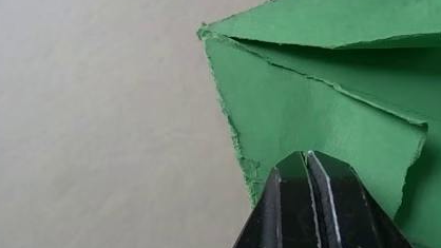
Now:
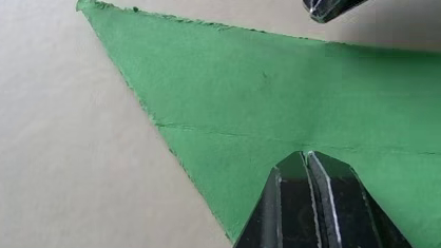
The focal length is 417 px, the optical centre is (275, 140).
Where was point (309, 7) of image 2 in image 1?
moved
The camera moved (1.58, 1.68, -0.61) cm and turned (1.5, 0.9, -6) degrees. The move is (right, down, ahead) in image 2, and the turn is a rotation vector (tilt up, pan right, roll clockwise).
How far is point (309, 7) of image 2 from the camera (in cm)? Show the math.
Match in image 1: it moved, so can't triangulate
Depth by eye: about 11.1 cm
